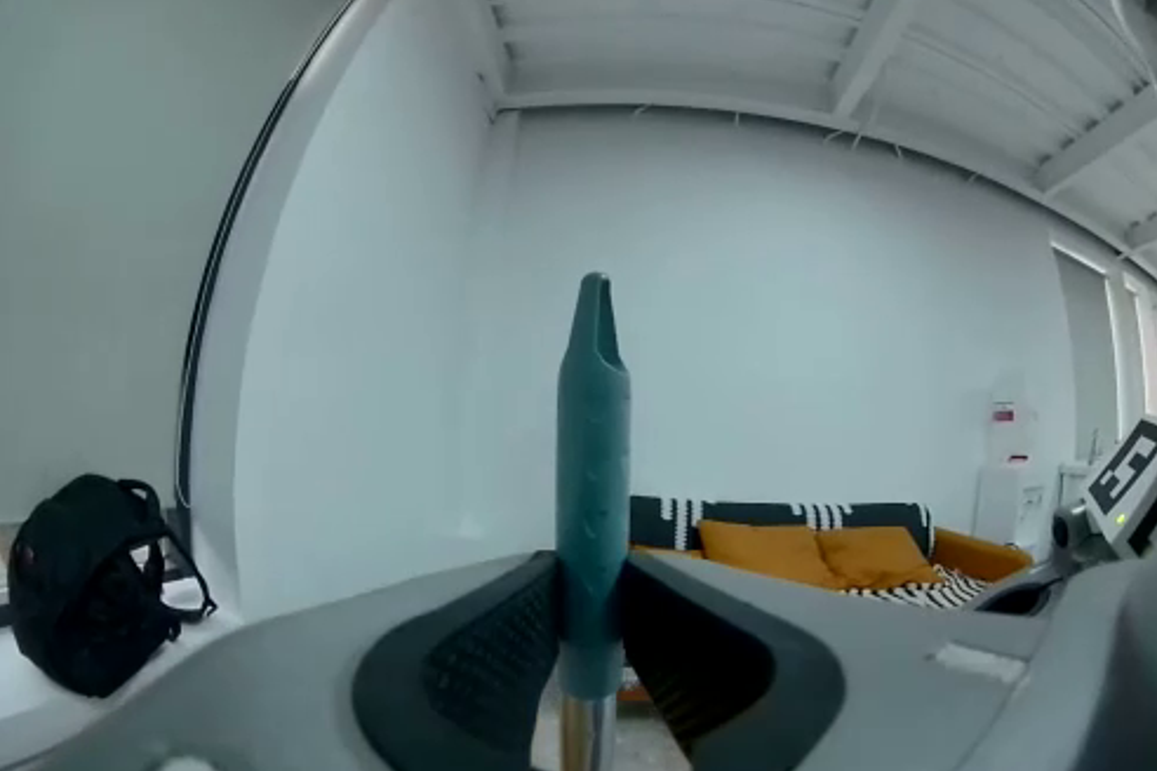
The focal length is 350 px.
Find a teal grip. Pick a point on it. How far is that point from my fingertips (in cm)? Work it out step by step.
Where the fingertips would meet: pixel (607, 547), depth: about 11.0 cm
Teal grip: pixel (591, 384), depth: about 9.2 cm
Ahead = object depth - fingertip depth = 9.2 - 11.0 = -1.8 cm
Right of the fingertips: about -0.6 cm
Down from the fingertips: about -5.3 cm
Total distance = sqrt(ahead^2 + right^2 + down^2) = sqrt((-1.8)^2 + (-0.6)^2 + (-5.3)^2) = 5.6 cm
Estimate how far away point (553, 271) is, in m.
1.671
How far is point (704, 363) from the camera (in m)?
1.564
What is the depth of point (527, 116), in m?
1.801
